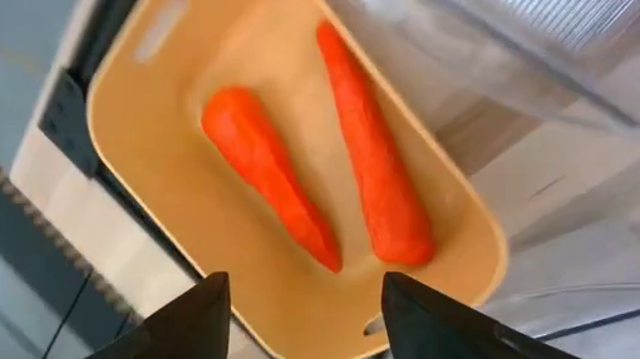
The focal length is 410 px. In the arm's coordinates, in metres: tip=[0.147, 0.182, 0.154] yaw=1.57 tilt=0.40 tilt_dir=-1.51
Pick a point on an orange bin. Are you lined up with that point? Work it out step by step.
Orange bin: at (241, 308)
Going straight down, the gripper lands at: (384, 174)
Offset right in the picture ≈ -0.072 m
Offset up in the picture ≈ -0.081 m
Picture right, in the arm's axes = (cos(yaw), sin(yaw)) = (cos(1.57), sin(1.57)) = (0.001, 1.000)
Picture up, in the arm's axes = (-sin(yaw), cos(yaw)) = (-1.000, 0.001)
Move = offset right * picture right + offset up * picture up = -0.072 * (0.001, 1.000) + (-0.081) * (-1.000, 0.001) = (0.081, -0.072) m
Target = tip + move = (0.147, 0.182) + (0.081, -0.072) = (0.228, 0.110) m
Length of the move = sqrt(0.081^2 + (-0.072)^2) = 0.108 m
Lined up (within 0.02 m)? 0.108 >= 0.02, so no
